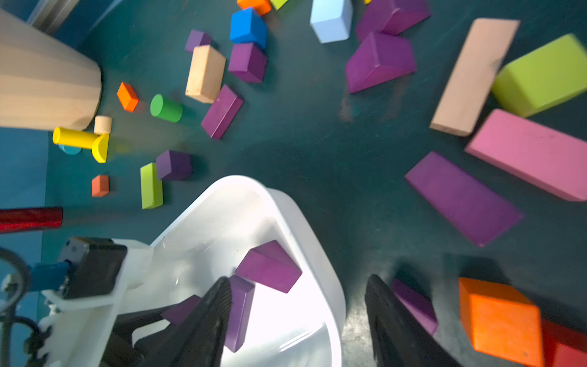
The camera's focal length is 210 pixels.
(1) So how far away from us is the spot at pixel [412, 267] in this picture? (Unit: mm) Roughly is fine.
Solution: 163
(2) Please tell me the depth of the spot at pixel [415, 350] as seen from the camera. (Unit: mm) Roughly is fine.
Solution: 61
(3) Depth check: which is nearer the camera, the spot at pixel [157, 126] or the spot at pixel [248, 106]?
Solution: spot at pixel [248, 106]
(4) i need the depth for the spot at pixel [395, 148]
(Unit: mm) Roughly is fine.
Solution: 177
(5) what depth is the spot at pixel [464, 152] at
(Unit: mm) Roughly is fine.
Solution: 156
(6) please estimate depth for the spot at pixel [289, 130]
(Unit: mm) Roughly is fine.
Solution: 225
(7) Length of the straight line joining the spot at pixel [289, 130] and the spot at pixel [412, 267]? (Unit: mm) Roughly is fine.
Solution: 162
